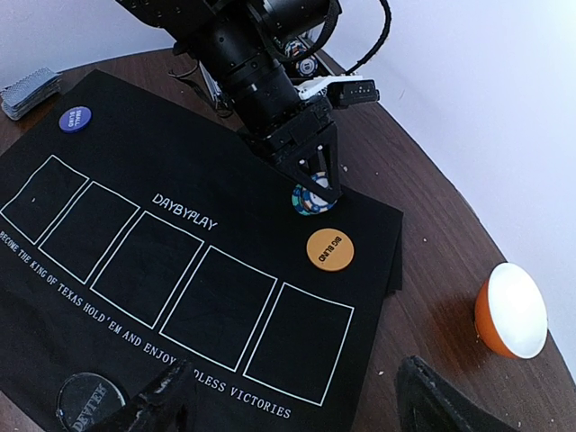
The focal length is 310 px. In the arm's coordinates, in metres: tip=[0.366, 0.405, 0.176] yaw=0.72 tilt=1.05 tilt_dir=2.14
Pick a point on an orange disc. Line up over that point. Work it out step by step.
Orange disc: at (328, 247)
Spot straight below the gripper: (247, 394)
Offset right in the image ≈ 0.077 m
Offset up in the image ≈ 0.144 m
Image right, in the arm's axes = (cos(yaw), sin(yaw)) = (cos(0.72), sin(0.72)) = (0.752, 0.659)
Image up, in the arm's axes = (-sin(yaw), cos(yaw)) = (-0.659, 0.752)
Move = offset right × image right + offset up × image up = 0.077 × (0.752, 0.659) + 0.144 × (-0.659, 0.752) = (-0.037, 0.159) m
New position = tip + move = (0.366, 0.405) + (-0.037, 0.159) = (0.329, 0.564) m
Length of the move = √((-0.037)² + 0.159²) = 0.163 m
Lined up before the move (within 0.02 m)? 0.163 ≥ 0.02, so no
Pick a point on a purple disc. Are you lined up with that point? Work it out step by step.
Purple disc: at (76, 117)
Spot straight below the gripper: (247, 394)
Offset right in the image ≈ -0.255 m
Offset up in the image ≈ 0.286 m
Image right, in the arm's axes = (cos(yaw), sin(yaw)) = (cos(0.72), sin(0.72)) = (0.752, 0.659)
Image up, in the arm's axes = (-sin(yaw), cos(yaw)) = (-0.659, 0.752)
Move = offset right × image right + offset up × image up = -0.255 × (0.752, 0.659) + 0.286 × (-0.659, 0.752) = (-0.380, 0.047) m
New position = tip + move = (0.366, 0.405) + (-0.380, 0.047) = (-0.014, 0.452) m
Length of the move = √((-0.380)² + 0.047²) = 0.383 m
Lined up (within 0.02 m)? 0.383 ≥ 0.02, so no
